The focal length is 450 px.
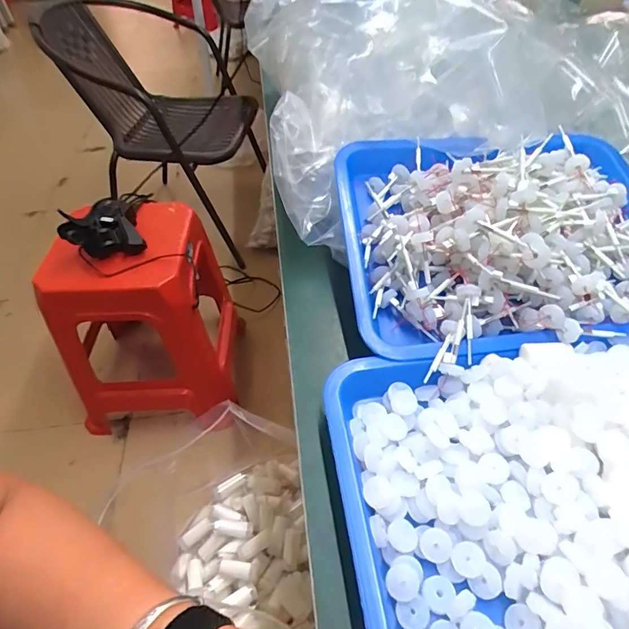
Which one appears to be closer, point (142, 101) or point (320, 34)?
point (320, 34)

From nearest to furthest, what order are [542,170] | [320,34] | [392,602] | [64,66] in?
1. [392,602]
2. [542,170]
3. [320,34]
4. [64,66]

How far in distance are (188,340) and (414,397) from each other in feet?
2.606

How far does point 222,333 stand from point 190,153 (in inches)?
25.70

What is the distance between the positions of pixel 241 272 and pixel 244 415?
1166 millimetres

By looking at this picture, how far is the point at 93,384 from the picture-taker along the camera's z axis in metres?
1.063

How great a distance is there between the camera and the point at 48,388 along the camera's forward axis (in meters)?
1.276

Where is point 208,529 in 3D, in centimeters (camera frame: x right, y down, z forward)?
(-15.0, 30.4, 63.7)

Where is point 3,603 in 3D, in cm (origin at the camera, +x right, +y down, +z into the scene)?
(-16.7, 15.5, 24.3)

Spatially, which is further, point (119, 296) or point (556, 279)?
point (119, 296)

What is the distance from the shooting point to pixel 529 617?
0.276 meters

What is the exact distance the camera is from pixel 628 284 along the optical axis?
1.370 ft

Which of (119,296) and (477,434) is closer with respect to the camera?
(477,434)

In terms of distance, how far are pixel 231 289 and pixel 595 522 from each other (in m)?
1.369

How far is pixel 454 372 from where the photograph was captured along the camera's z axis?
377 mm

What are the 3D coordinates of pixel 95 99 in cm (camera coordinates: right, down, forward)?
(-63.8, -62.8, 131.7)

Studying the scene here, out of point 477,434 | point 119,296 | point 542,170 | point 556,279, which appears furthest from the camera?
point 119,296

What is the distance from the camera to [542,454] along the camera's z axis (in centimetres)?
32.8

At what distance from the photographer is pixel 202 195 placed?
1.486m

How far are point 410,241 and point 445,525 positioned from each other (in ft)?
0.786

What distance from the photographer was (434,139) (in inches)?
20.31

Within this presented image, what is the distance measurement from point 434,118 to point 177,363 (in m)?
0.844

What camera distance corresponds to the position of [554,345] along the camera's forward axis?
0.382 meters
